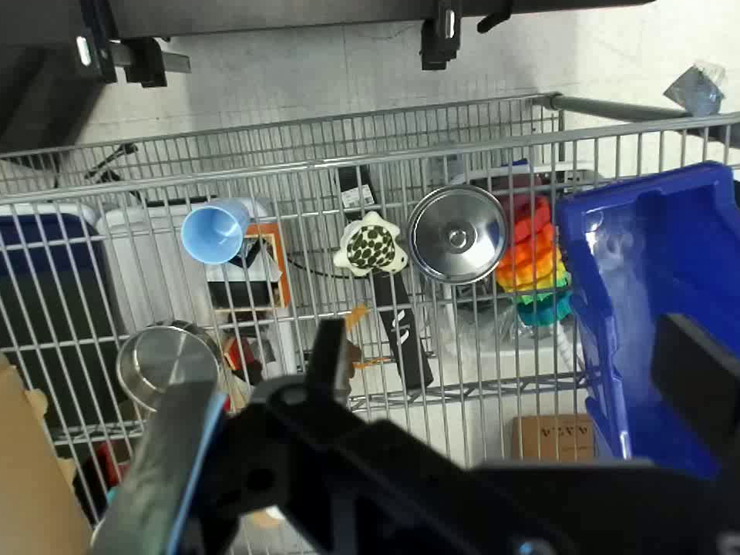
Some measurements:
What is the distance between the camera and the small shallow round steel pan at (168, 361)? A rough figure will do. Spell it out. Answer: twenty-three inches
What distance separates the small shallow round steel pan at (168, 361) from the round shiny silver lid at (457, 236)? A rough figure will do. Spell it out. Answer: thirteen inches
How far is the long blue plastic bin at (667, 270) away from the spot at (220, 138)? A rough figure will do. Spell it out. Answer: thirty-nine inches
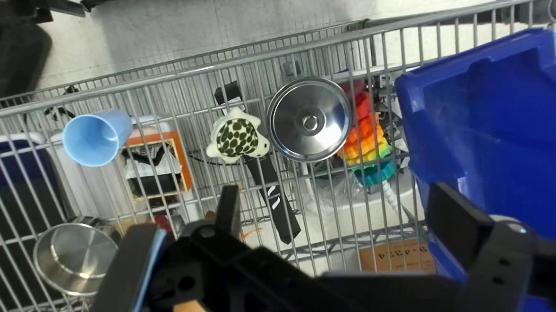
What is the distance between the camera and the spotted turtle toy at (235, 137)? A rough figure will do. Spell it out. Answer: fifteen inches
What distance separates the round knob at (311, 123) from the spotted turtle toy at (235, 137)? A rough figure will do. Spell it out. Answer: three inches
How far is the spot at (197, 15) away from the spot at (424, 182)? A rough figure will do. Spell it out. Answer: thirty-six inches
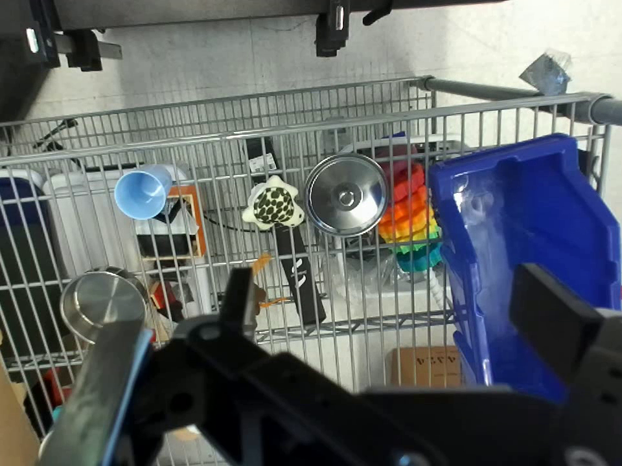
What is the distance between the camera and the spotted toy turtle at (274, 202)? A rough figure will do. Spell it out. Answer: twenty-one inches
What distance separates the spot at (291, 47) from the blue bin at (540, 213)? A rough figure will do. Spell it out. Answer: thirty-four inches
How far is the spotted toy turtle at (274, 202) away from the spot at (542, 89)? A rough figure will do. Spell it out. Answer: thirteen inches
